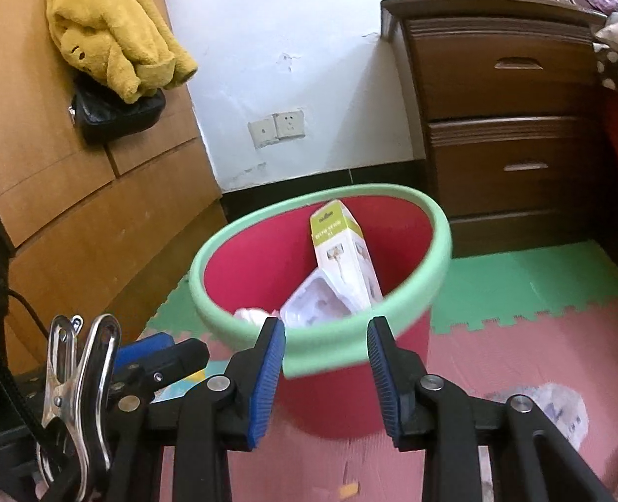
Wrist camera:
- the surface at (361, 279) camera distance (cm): 31.2
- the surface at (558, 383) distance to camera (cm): 28.9
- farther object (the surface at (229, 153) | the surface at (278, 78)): surface at (229, 153)
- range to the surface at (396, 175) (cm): 89.9
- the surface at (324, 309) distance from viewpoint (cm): 32.6
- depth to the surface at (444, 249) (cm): 21.8
